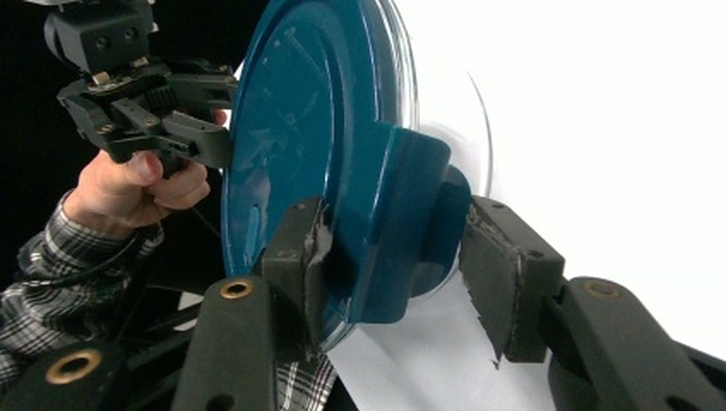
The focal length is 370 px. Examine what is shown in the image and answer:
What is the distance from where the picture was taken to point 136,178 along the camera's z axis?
23.4 centimetres

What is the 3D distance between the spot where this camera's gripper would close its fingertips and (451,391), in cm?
8.2

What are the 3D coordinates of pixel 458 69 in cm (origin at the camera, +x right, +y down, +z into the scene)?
(5.5, -7.8, 21.5)

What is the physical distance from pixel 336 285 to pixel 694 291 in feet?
0.354

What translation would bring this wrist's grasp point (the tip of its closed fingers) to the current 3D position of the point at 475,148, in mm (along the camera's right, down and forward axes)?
(47, -35, 73)

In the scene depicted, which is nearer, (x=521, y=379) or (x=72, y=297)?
(x=521, y=379)

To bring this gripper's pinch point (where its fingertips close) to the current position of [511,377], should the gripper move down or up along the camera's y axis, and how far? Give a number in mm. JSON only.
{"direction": "down", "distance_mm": 57}

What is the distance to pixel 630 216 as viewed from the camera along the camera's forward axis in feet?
0.425

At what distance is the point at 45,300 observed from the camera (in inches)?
12.34

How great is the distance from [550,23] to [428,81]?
70mm

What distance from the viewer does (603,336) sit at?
5.4 centimetres

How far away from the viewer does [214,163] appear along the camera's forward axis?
0.198 meters

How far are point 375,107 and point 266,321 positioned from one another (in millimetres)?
56

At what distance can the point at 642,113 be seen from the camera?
13.9cm

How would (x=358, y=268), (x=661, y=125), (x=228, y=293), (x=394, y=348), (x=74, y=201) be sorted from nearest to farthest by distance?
(x=228, y=293) < (x=358, y=268) < (x=661, y=125) < (x=394, y=348) < (x=74, y=201)

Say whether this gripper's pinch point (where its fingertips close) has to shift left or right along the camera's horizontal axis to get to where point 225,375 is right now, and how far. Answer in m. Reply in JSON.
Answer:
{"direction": "left", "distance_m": 0.027}

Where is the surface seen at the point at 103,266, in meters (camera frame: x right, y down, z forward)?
(-0.222, 0.053, 0.317)

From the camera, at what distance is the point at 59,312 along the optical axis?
317 millimetres

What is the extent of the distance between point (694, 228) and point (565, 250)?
0.038 metres

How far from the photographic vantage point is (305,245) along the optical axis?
7.4cm

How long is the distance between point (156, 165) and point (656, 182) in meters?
0.254

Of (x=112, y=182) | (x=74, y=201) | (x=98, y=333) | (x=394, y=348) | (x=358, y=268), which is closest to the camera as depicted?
(x=358, y=268)

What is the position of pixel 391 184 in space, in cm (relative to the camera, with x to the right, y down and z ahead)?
(0.7, -0.5, 8.6)

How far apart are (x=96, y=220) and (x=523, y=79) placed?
32.1 cm

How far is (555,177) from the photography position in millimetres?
153

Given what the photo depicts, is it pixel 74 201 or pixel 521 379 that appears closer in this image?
pixel 521 379

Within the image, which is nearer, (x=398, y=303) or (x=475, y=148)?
(x=398, y=303)
